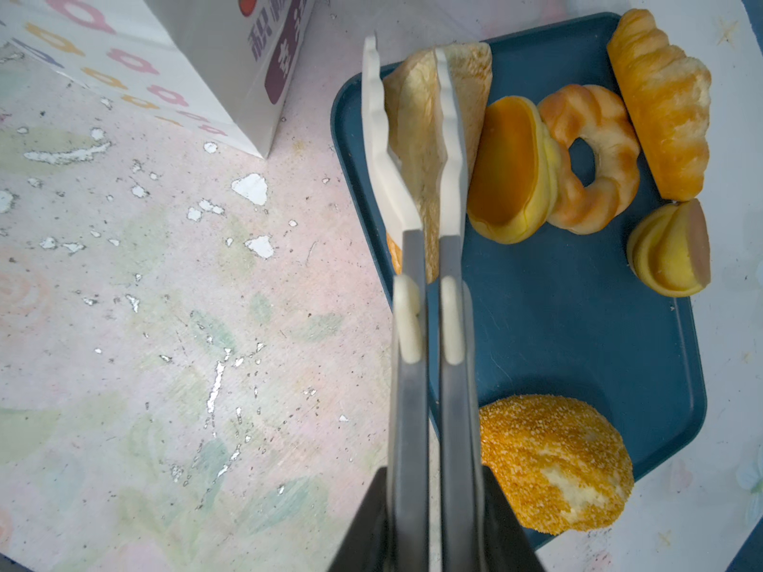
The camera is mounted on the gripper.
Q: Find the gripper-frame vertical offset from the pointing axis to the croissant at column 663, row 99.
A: Up: 10.3 cm
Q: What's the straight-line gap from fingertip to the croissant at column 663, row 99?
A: Around 27.3 cm
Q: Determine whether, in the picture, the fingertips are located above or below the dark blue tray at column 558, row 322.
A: Below
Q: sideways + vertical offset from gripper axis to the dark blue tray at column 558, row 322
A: Right: 11.4 cm; down: 5.5 cm
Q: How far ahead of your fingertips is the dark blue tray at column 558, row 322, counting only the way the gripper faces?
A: Around 17.9 cm
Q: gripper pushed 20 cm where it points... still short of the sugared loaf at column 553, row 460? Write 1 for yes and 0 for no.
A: 0
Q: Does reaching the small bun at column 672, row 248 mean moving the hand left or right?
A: Right
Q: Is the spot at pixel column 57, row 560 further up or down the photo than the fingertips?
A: Down
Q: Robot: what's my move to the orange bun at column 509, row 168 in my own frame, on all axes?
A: Right: 5.0 cm; up: 6.6 cm; forward: 14.4 cm
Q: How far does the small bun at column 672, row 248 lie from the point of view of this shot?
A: Around 23.5 cm
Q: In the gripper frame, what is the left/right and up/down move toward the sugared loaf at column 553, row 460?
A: Right: 8.9 cm; down: 11.0 cm
